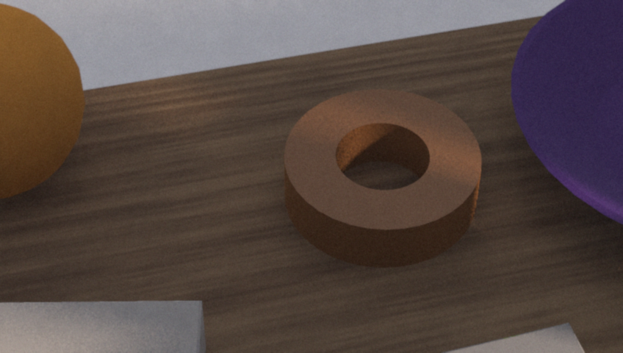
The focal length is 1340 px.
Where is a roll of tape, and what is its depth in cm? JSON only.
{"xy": [381, 215], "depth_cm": 43.3}
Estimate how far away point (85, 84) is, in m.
1.584
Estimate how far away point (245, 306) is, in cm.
43.1
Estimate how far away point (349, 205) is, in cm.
43.6
